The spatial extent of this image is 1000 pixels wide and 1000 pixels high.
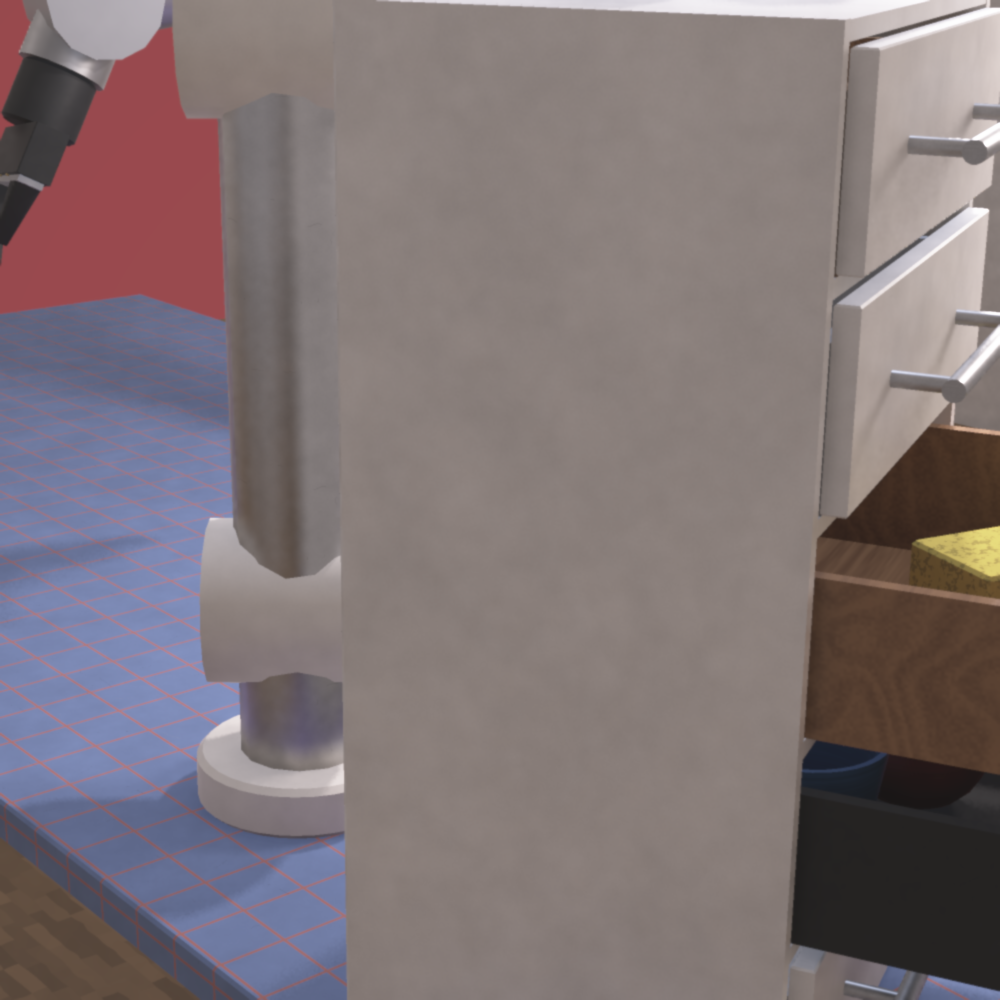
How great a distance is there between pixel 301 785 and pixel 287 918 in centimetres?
10.9

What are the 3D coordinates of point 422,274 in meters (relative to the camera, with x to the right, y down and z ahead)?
(-0.035, -0.101, 0.867)

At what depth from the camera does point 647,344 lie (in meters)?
0.83

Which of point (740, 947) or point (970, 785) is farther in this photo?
point (970, 785)

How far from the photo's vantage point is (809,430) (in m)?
0.81

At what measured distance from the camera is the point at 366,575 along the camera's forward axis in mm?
924

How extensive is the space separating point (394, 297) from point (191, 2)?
0.30m

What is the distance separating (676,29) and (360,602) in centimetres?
31.2

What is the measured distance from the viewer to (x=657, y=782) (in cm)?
89.0

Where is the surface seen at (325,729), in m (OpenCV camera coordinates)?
(-0.112, 0.147, 1.242)

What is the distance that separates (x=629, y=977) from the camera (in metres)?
0.93

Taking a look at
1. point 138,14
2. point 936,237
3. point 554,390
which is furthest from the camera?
point 138,14

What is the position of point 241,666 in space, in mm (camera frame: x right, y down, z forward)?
(-162, 105, 1219)

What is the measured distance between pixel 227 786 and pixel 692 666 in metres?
0.46

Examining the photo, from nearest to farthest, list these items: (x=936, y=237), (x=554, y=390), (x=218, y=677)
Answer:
(x=554, y=390) < (x=936, y=237) < (x=218, y=677)

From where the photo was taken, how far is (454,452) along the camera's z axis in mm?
886

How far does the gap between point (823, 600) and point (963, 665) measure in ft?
0.21

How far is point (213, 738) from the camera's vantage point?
129.2 centimetres

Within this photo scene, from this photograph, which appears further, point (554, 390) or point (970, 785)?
point (970, 785)

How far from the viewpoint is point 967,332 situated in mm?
1036

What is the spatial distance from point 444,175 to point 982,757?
344mm

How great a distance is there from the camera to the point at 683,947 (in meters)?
0.91
